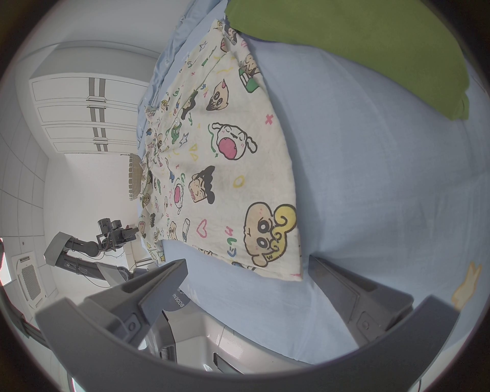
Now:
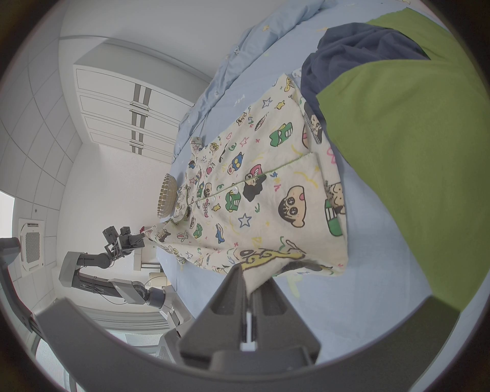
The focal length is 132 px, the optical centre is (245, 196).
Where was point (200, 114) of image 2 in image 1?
[154, 88]
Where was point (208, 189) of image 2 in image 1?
[160, 140]
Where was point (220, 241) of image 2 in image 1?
[172, 180]
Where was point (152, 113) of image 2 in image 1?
[110, 104]
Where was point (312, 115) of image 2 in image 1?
[229, 29]
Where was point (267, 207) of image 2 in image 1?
[197, 113]
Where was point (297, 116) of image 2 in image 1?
[219, 37]
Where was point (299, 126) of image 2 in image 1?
[219, 41]
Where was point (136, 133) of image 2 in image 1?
[98, 129]
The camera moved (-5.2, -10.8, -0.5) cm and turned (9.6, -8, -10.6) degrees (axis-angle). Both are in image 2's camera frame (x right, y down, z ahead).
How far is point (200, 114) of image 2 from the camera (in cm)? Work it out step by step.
In image 1: (154, 88)
Lens distortion: too large to triangulate
Depth ≈ 69.5 cm
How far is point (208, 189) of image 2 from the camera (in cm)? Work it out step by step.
In image 1: (160, 140)
Lens distortion: too large to triangulate
Depth ≈ 35.3 cm
